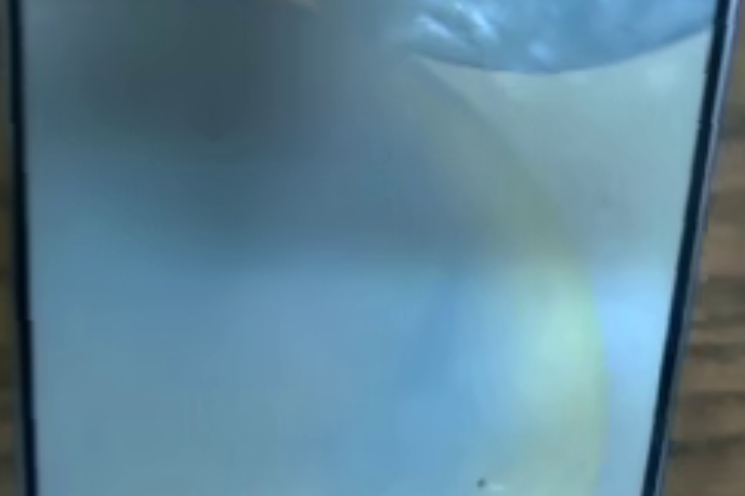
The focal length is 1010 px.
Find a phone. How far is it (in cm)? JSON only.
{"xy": [374, 26], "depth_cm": 10.4}
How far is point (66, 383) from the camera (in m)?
0.113
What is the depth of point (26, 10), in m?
0.102
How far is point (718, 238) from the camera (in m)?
0.121
